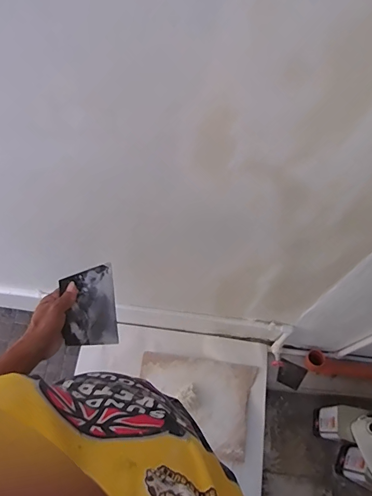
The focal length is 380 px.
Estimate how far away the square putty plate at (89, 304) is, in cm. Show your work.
Opposite edges: (99, 265), (98, 345)
Actual size ~ 14.3 cm
Size in pixels = sqrt((99 - 98)**2 + (345 - 265)**2) = 80 px
Depth = focal length * actual size / size in pixels = 380 * 14.3 / 80 = 67.9 cm
